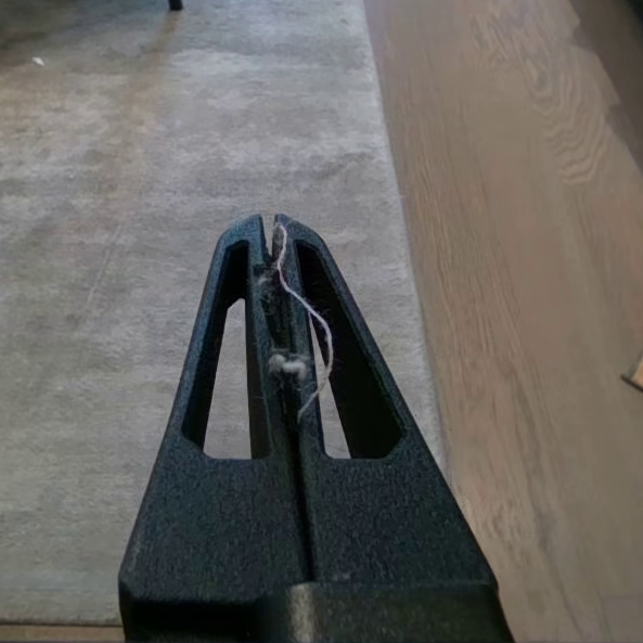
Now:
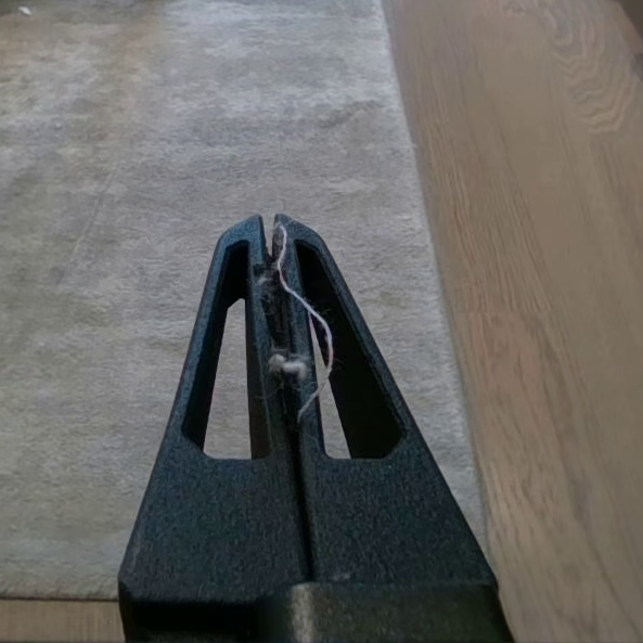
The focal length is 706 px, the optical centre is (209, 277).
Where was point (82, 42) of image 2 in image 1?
[93, 93]
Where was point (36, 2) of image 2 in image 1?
[48, 52]
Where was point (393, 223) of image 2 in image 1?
[381, 273]
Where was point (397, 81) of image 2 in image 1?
[386, 133]
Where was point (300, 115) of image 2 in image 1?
[296, 166]
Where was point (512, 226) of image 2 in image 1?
[490, 275]
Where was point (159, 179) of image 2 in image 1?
[166, 229]
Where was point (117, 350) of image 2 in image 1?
[129, 394]
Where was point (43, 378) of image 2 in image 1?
[62, 421]
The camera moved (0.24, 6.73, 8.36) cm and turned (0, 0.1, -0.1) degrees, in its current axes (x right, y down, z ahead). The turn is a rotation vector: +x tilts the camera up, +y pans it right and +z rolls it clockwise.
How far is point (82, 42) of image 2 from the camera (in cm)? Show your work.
In image 1: (93, 93)
Lens distortion: small
With the camera's turn undone = (93, 93) rotated by (0, -0.1, 0.1) degrees = (92, 93)
Disparity in y = 93 - 42 = 51 px
Pixels from centre = 93 - 277 = -184 px
Depth = (focal length * move down - pixels from centre * move ahead) / disparity = (706 * 6.73 - (-184) * 8.36) / 51 = (4751.38 - (-1538.24)) / 51 = 6289.62 / 51 = 123.3 cm
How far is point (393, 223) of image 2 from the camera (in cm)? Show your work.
In image 1: (381, 273)
Lens distortion: small
With the camera's turn undone = (381, 273) rotated by (0, -0.1, 0.1) degrees = (380, 273)
Disparity in y = 273 - 223 = 50 px
Pixels from centre = 273 - 277 = -4 px
Depth = (focal length * move down - pixels from centre * move ahead) / disparity = (706 * 6.73 - (-4) * 8.36) / 50 = (4751.38 - (-33.44)) / 50 = 4784.82 / 50 = 95.7 cm
